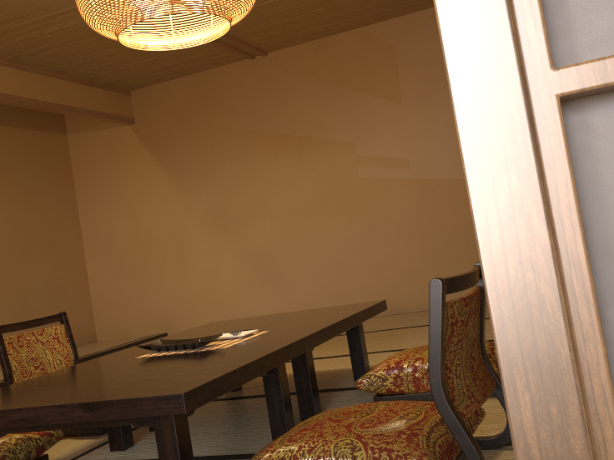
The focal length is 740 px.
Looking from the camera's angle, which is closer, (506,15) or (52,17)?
(506,15)

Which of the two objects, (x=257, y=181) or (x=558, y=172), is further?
(x=257, y=181)

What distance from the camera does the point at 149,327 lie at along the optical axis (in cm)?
726

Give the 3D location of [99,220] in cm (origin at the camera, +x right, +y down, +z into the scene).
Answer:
(-210, -10, 743)

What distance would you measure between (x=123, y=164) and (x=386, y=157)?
8.80 ft

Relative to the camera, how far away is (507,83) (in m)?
0.25

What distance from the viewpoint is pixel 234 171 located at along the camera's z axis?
688 cm

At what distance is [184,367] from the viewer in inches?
92.5

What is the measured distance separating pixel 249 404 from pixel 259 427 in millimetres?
515

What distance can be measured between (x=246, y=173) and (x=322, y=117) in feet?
2.93

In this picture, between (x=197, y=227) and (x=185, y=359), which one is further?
(x=197, y=227)

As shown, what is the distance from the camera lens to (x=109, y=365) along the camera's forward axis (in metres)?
2.76

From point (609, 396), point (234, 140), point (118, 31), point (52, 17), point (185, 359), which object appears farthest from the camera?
point (234, 140)

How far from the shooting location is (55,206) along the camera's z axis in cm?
720

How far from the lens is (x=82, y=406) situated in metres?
1.98

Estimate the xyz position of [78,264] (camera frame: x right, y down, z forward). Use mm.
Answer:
(-2298, 348, 7402)

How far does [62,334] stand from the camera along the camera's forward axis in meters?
3.91

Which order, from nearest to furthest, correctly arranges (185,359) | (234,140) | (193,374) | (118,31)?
(193,374) < (185,359) < (118,31) < (234,140)

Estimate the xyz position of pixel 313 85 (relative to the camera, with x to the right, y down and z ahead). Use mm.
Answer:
(55, -1293, 6573)

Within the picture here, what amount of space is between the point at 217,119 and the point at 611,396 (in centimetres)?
683

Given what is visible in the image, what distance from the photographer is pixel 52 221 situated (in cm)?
713

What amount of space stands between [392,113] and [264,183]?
1.33 meters

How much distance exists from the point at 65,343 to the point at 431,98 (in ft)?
12.1
